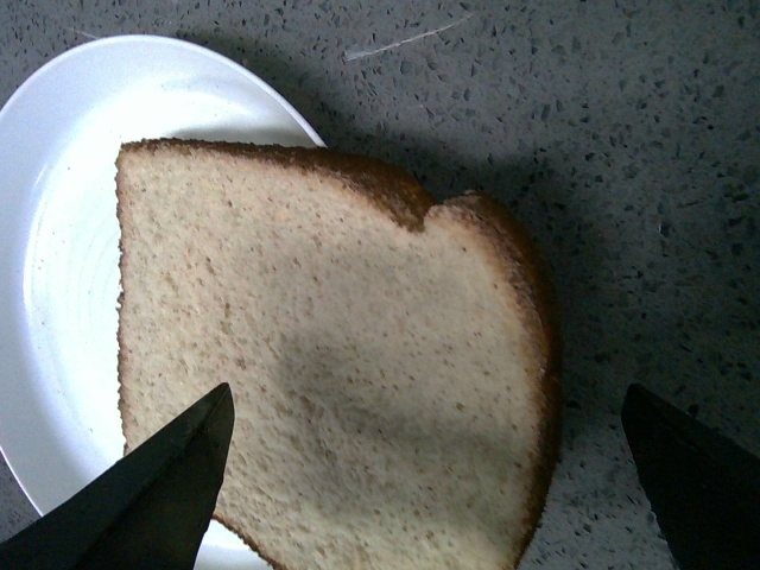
Estimate the offset from the camera to the bread in cm, expressed along x right, y down, z forward.
-0.1, 0.6, 9.9
